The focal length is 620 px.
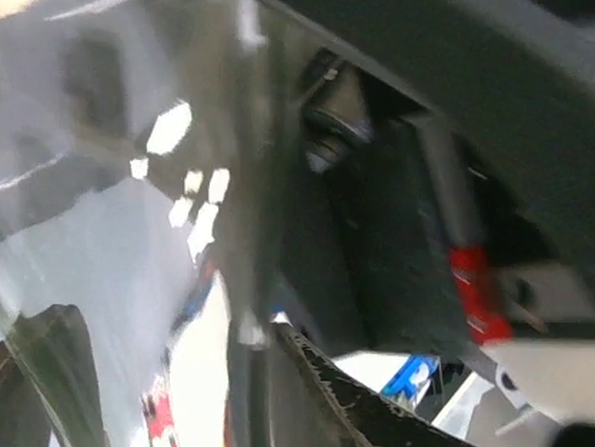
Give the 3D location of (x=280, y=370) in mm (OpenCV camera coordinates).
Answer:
(-4, 30, 125)

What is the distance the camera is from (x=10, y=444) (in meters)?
0.099

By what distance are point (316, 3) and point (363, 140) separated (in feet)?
0.263

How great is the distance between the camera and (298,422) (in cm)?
10.5

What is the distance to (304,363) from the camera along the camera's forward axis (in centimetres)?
10.9

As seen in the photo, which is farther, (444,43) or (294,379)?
(294,379)

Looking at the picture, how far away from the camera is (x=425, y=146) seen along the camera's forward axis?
128mm

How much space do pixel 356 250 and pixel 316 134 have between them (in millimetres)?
31

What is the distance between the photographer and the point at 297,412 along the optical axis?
0.107m

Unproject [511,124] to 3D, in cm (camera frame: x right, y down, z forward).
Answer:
(2.1, -1.0, 6.4)

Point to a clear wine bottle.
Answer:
(82, 166)

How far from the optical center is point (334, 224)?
0.532ft

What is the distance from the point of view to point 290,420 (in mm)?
113

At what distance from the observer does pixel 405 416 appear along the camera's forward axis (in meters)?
0.090

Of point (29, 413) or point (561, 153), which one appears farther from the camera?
point (29, 413)

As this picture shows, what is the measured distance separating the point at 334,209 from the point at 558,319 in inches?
2.39

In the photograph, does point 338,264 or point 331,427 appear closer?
point 331,427
